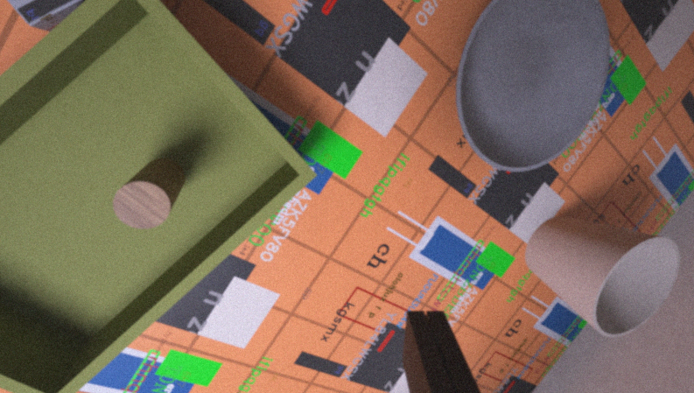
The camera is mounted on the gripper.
is the camera less than 20 centimeters away from the cylinder at x=150, y=194
Write 1 for yes and 0 for no.
1
Say the depth of the bowl at x=532, y=74. Answer in cm. Round it. Just the number.
25
In this picture, how far from the camera is the cup at x=590, y=263 (cm)? Round it. Just the number.
25
